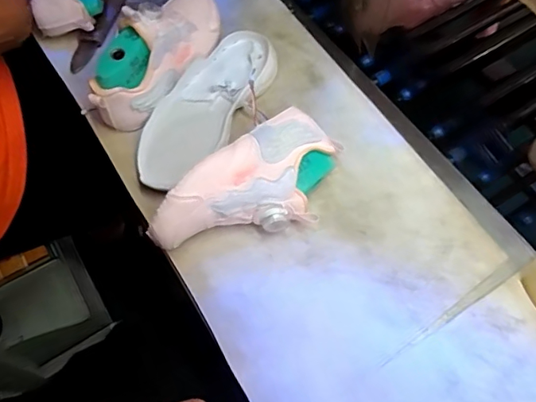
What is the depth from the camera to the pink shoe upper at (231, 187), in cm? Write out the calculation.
Edges: (161, 248), (331, 140)
True size across the line of sight ≈ 18.4 cm
Size in the image = √((331 - 161)² + (248 - 140)²) = 201 px
Focal length ≈ 500 px
Distance from the camera = focal length · true size / size in the image = 500 · 18.4 / 201 = 45.8 cm
